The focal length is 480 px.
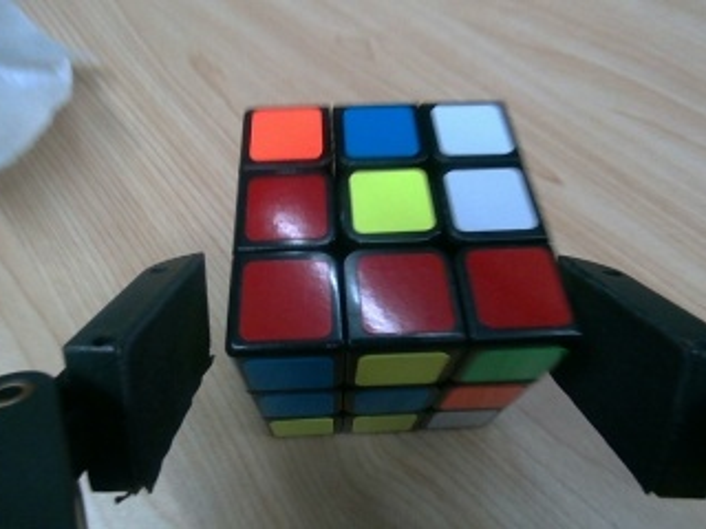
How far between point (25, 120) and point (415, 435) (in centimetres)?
15.1

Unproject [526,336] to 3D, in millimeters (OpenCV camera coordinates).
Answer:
(23, 10, 65)

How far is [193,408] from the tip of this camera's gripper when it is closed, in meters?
0.055

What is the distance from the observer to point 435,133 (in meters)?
0.082

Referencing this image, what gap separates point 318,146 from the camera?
0.080 meters

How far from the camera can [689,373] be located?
2.48 inches

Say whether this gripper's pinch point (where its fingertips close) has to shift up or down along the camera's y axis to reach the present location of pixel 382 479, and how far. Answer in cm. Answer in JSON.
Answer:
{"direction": "down", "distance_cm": 4.5}

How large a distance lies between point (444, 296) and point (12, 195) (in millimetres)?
160

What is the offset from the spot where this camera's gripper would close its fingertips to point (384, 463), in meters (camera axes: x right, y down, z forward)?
(0.005, 0.042, 0.004)

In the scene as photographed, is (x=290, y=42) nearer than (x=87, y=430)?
No

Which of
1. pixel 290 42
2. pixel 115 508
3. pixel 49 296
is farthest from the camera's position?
pixel 290 42

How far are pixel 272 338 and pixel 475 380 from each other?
0.115 ft

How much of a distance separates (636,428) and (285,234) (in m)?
0.059

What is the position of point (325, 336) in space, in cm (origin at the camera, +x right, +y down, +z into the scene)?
(-0.4, 0.9, 6.3)

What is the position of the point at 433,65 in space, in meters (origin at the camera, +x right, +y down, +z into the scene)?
(0.033, -0.083, 0.200)

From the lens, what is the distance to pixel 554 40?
0.211m

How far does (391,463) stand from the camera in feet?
0.383

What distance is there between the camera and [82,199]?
0.514 ft

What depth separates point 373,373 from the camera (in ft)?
0.232

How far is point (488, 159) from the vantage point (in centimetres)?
8.0

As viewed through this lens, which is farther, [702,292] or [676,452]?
[702,292]

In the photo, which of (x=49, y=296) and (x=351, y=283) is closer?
(x=351, y=283)

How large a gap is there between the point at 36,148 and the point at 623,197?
207 mm

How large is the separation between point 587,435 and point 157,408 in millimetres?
104

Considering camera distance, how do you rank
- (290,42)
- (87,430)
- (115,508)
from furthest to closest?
(290,42), (115,508), (87,430)

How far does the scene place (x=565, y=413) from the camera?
125mm

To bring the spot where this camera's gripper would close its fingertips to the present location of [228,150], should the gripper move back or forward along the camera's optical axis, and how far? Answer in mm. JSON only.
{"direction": "forward", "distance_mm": 58}
